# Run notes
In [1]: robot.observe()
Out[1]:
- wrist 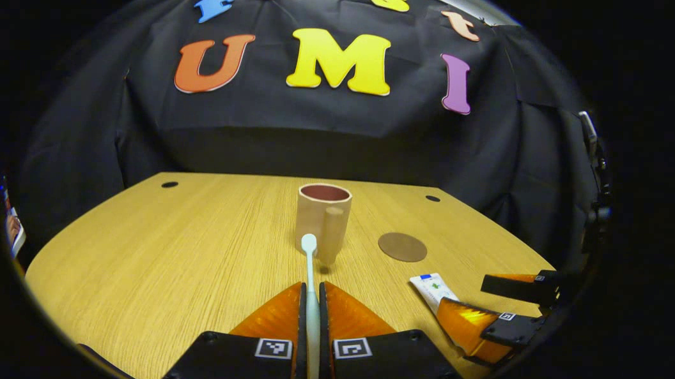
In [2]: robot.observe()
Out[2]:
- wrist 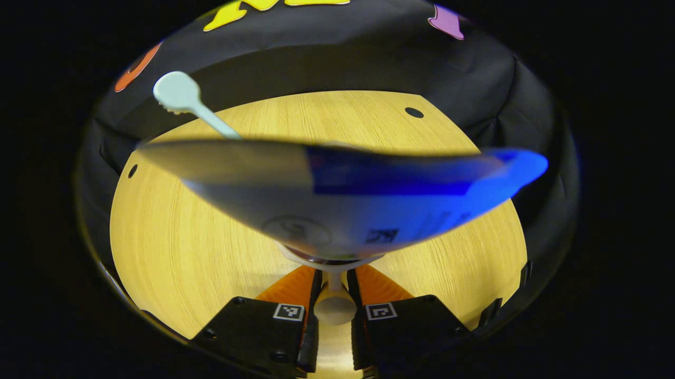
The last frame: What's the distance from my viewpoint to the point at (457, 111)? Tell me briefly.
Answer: About 33.2 cm.
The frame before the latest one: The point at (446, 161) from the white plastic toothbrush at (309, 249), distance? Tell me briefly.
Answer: 73.5 cm or so.
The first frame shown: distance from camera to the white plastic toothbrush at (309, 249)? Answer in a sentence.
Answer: It's about 19.2 cm away.
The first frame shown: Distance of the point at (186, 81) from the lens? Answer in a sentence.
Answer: The depth is 46.9 cm.
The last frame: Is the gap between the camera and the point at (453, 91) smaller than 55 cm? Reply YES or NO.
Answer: YES.
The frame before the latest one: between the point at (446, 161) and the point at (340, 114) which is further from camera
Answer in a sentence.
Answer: The point at (446, 161) is further.
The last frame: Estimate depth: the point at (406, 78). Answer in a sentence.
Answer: The camera is 29.6 cm from the point at (406, 78).
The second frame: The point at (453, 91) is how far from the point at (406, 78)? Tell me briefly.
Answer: 14.1 cm or so.
